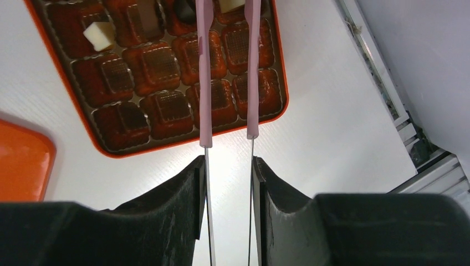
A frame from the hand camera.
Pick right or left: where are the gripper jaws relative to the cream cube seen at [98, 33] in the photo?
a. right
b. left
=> a.
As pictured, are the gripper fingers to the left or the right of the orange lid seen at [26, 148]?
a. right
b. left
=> a.
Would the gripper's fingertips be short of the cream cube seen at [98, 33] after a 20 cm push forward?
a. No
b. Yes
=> a.
